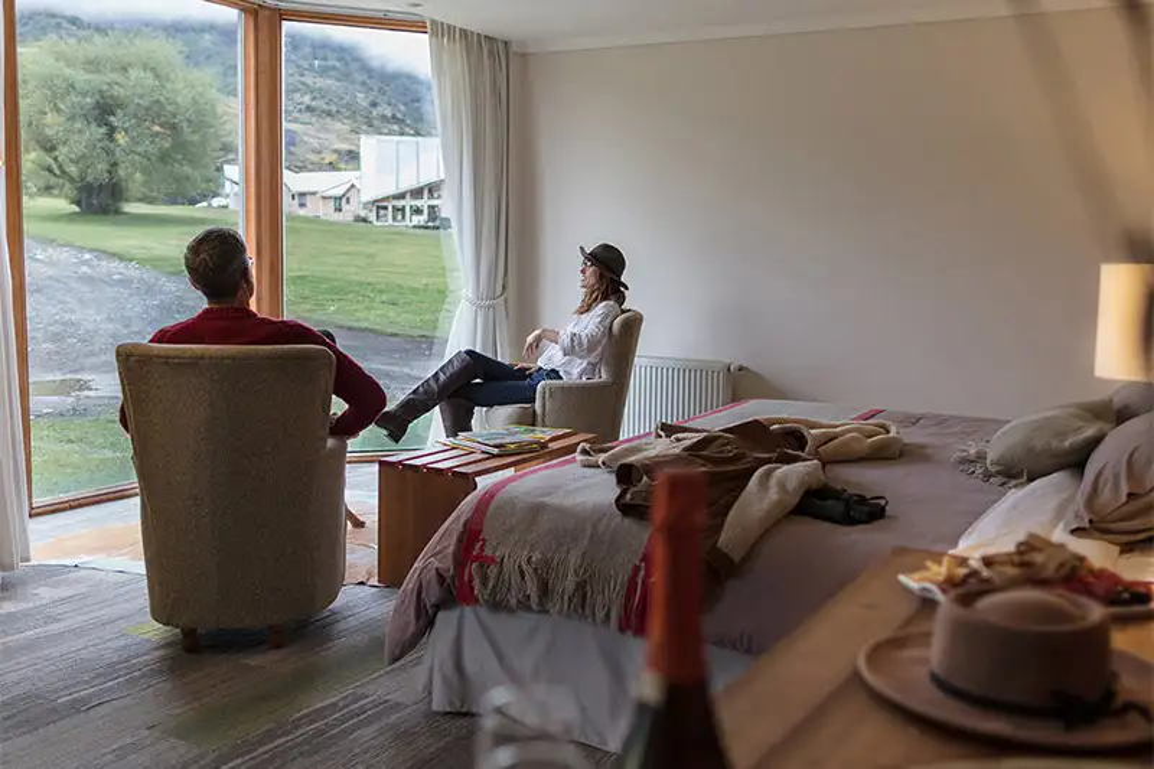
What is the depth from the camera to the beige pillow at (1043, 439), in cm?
255.7
